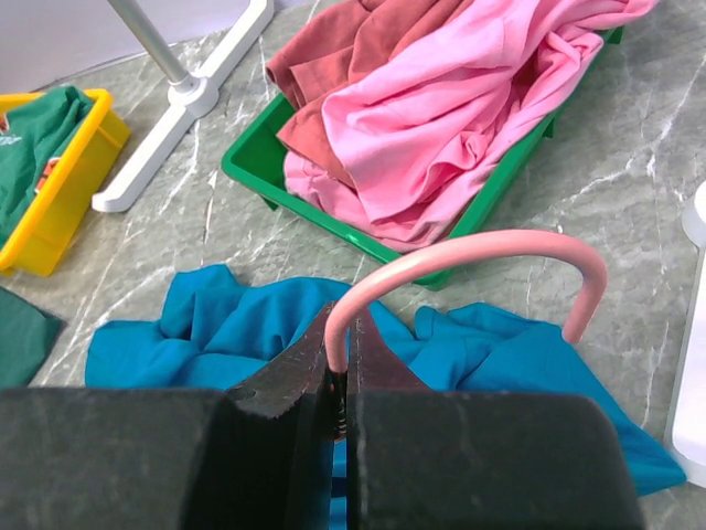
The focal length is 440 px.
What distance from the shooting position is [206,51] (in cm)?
62.2

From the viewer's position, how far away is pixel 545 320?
32.1cm

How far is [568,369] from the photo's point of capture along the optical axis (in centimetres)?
27.5

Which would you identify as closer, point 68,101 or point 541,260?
point 541,260

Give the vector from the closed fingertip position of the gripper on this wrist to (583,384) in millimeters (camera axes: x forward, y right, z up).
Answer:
(120, 144, -58)

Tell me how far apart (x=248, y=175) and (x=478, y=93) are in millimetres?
207

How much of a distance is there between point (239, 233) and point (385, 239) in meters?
0.166

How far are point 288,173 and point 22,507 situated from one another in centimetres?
38.9

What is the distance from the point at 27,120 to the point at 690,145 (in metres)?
0.774

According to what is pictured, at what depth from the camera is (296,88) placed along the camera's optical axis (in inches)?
16.48

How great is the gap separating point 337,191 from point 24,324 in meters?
0.377

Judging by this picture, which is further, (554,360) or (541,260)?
(541,260)

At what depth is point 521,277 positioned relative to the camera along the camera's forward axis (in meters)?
0.342

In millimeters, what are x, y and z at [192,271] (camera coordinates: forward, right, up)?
(419, -164, -8)

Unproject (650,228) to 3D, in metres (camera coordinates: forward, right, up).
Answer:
(0.329, 0.222, 0.027)

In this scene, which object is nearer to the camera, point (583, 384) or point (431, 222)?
point (583, 384)

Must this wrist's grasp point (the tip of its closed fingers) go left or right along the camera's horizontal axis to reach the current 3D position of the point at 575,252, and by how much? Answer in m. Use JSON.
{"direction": "right", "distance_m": 0.050}

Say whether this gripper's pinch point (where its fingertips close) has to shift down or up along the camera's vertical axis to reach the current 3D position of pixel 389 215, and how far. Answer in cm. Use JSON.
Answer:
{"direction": "up", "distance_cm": 5.7}

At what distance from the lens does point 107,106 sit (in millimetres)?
528

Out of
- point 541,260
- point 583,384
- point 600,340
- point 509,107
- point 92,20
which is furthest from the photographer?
point 92,20

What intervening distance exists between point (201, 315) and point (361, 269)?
139mm

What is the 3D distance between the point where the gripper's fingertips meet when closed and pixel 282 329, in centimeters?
19.3

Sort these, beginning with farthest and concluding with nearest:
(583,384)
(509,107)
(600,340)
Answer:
(509,107), (600,340), (583,384)

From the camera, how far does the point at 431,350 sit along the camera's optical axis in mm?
300

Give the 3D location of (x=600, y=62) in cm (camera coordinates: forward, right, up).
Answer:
(41.2, 23.0, 19.2)

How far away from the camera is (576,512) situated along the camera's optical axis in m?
0.028

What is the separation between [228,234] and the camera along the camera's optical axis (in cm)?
45.1
